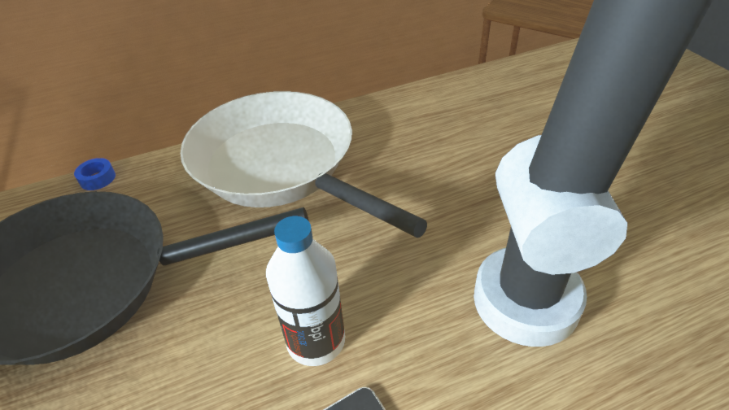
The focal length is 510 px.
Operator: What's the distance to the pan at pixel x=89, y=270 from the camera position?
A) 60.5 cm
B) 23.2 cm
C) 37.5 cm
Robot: A)
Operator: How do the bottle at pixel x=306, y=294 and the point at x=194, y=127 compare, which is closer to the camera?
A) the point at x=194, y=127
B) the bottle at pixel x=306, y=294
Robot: B)
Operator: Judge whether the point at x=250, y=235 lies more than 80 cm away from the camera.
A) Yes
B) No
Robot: B)
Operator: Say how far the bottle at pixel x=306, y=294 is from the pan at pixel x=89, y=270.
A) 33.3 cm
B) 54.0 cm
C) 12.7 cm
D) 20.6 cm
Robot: A)
